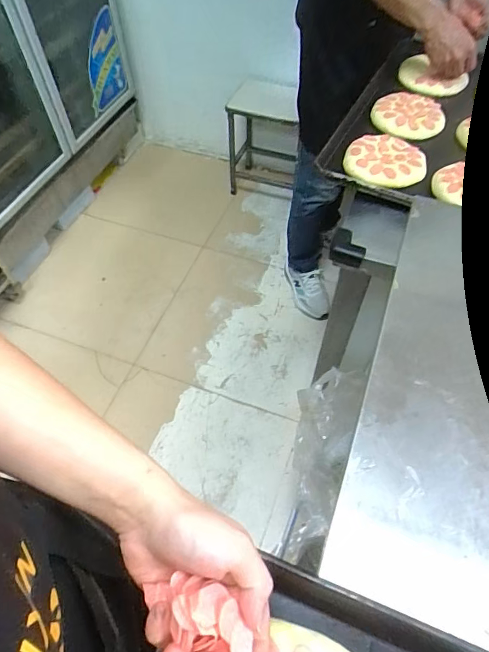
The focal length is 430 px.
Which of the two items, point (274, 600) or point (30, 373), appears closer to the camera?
point (30, 373)

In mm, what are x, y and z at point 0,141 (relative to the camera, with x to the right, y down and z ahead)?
(-797, -602, 1419)

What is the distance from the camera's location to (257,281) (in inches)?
66.34

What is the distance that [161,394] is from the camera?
4.718ft

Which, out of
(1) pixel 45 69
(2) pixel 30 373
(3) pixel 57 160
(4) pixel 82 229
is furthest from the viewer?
(4) pixel 82 229

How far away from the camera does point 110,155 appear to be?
2.005 m

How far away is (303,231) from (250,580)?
1.316m

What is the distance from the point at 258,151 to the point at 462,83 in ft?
3.769

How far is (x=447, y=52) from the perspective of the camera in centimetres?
95.0

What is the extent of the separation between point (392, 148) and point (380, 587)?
0.779 m

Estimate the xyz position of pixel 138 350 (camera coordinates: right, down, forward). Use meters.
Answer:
(-0.370, 0.085, 1.524)

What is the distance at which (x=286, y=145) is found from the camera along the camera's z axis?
195.0cm

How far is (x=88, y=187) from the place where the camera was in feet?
6.130

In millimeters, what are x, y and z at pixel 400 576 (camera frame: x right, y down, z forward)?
(130, 209, 362)

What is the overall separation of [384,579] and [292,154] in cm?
195.6

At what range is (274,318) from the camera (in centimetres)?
159.4

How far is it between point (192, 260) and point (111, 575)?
1.457m

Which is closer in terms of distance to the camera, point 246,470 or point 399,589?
point 399,589

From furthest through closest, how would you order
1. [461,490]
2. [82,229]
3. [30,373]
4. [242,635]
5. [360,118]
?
[82,229] > [360,118] > [461,490] > [30,373] > [242,635]

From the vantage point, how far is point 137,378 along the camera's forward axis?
1.465 meters

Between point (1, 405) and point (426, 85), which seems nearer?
point (1, 405)

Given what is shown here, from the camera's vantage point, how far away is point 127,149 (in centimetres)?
210.8

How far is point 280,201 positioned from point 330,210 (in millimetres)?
617
